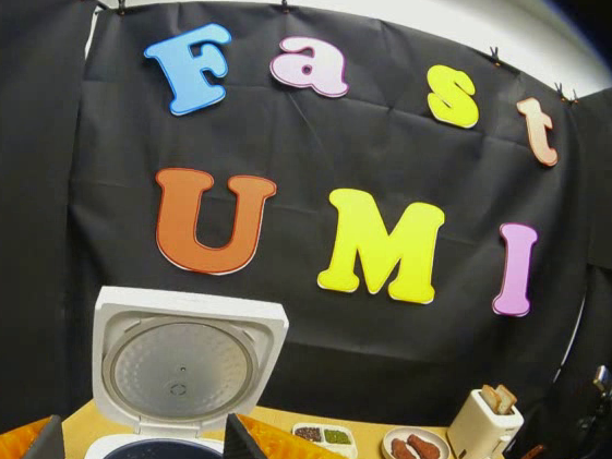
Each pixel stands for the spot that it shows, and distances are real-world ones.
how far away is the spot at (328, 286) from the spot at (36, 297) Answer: 80.8 cm
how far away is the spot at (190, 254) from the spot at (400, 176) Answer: 65.7 cm
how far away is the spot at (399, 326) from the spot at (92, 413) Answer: 83.5 cm
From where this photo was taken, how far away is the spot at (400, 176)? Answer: 98.7 cm
